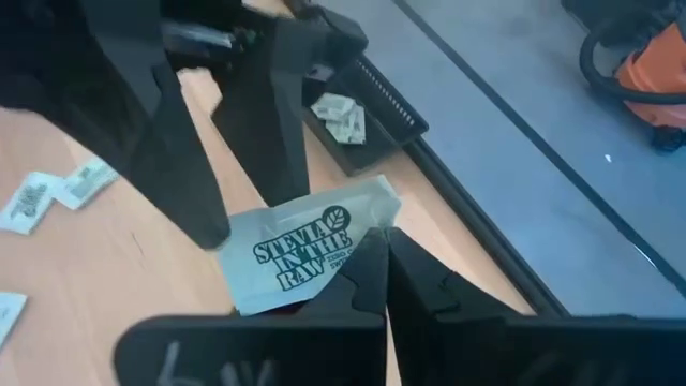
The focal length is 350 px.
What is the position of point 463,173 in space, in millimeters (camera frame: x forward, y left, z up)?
(1532, -546, 73)

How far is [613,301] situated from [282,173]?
175.3 centimetres

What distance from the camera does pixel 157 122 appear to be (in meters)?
0.09

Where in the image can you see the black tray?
(364, 113)

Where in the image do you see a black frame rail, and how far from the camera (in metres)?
(482,224), 0.400 metres

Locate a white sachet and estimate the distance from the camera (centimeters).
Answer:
[304, 251], 11.3 centimeters

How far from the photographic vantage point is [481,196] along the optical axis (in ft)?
4.89

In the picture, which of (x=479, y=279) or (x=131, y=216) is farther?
(x=479, y=279)

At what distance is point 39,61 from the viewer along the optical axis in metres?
0.10

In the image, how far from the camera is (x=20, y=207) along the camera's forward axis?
33.2 centimetres

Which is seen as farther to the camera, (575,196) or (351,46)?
(575,196)

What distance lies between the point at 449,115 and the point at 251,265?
1.72m

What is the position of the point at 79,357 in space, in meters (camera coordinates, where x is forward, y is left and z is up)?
(0.287, 0.220, -0.141)

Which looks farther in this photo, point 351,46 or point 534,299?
point 534,299

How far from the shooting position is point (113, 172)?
0.36m

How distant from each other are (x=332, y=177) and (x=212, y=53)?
276 mm

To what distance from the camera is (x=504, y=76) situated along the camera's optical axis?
191.8 cm

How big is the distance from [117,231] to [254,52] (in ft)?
0.96

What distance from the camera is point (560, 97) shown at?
6.320 ft

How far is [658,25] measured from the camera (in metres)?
1.89
